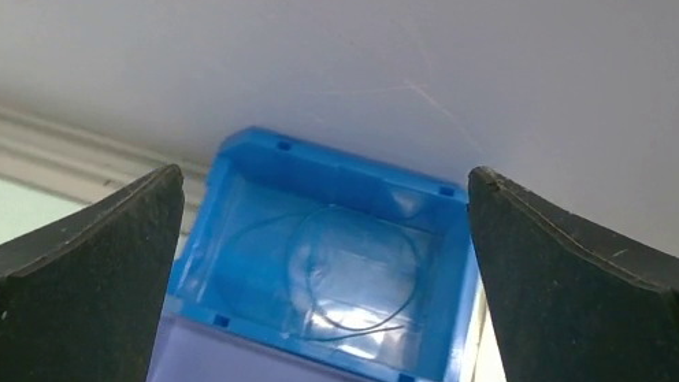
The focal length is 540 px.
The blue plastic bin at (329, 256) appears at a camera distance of 502 mm.
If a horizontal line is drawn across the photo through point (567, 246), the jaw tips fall above it.
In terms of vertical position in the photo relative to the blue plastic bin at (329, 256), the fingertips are further up.
